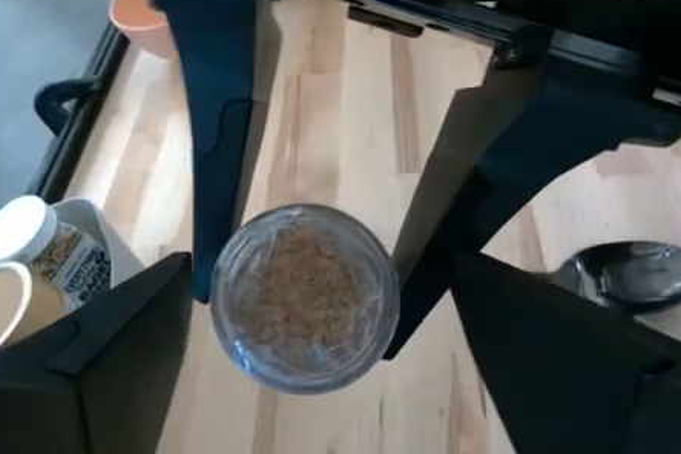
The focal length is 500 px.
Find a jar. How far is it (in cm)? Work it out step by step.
Location: (305, 289)
Opposite edges: (304, 204), (304, 393)
Size in pixels = 393 - 204 = 189 px
Real size ≈ 3.7 cm
Depth = focal length × real size / size in pixels = 500 × 3.7 / 189 = 9.8 cm
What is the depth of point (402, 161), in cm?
37.7
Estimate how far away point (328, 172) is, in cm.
39.3
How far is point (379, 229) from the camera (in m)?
0.349
